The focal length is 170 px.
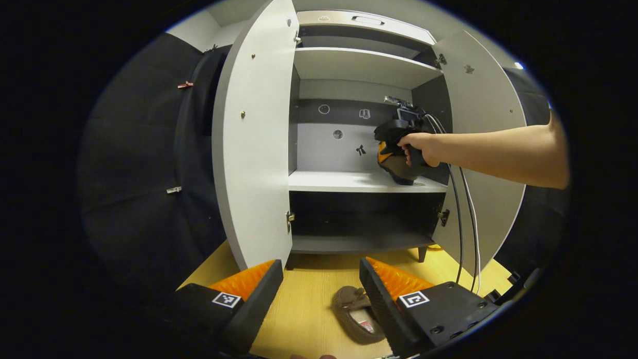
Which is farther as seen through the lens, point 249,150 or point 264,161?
point 264,161

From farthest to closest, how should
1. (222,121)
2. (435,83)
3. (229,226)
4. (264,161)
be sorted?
(435,83)
(264,161)
(229,226)
(222,121)

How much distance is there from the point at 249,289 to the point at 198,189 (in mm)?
941

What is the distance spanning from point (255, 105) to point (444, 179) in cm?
54.3

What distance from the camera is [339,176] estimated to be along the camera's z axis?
0.512m

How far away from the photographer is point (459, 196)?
328mm

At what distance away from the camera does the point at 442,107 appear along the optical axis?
0.390 m

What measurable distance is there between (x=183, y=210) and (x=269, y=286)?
95.5 cm

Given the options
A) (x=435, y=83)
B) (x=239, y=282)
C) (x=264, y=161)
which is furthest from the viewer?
(x=435, y=83)

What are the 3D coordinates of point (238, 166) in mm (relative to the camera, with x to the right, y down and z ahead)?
(-86, -16, 163)

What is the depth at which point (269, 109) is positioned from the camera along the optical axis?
23.8 centimetres

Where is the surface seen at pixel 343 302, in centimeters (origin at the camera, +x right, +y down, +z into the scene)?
(5.8, 33.5, 29.0)

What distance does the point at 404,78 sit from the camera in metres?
0.476

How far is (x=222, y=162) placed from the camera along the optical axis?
0.439 ft

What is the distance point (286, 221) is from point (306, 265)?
23.7 cm

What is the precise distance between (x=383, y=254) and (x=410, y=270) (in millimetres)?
134

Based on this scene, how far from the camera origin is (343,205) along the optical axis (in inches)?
26.53

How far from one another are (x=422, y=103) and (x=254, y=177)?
68.3 cm

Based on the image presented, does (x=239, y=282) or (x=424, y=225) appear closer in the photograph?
(x=239, y=282)

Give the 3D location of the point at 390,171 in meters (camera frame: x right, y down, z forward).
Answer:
(0.205, -0.027, 0.443)

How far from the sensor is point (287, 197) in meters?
0.398

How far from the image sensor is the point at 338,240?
48.1cm

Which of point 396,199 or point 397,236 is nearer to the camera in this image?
point 397,236
